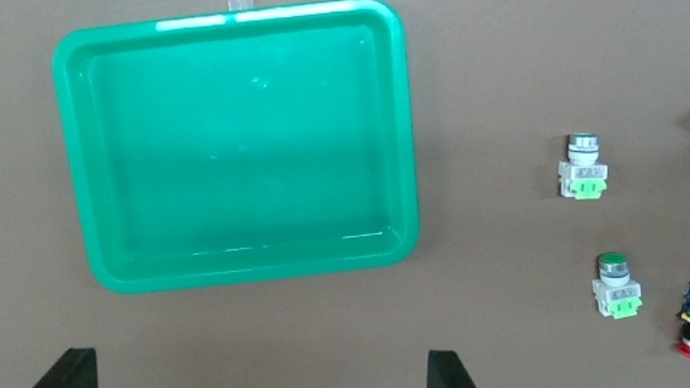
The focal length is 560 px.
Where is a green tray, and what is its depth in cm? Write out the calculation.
Position in the image: (242, 141)
Opposite edges: (72, 164), (411, 128)
Apparent size = √((411 − 72)² + (164 − 128)²) = 341 px
Physical size ≈ 32.8 cm
Distance = focal length × physical size ÷ apparent size = 560 × 32.8 ÷ 341 = 53.9 cm
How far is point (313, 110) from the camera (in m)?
0.563
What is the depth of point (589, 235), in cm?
59.5
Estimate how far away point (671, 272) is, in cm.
60.5
